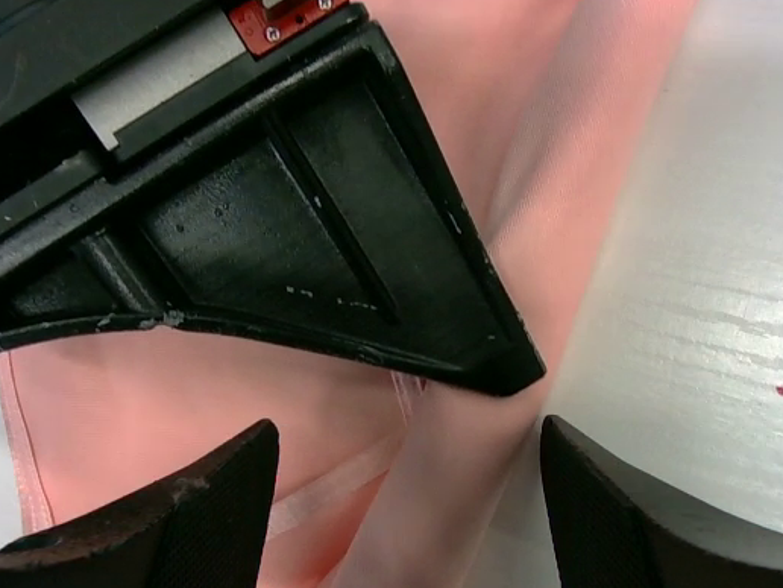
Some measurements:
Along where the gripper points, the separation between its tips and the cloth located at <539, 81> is 3 in.
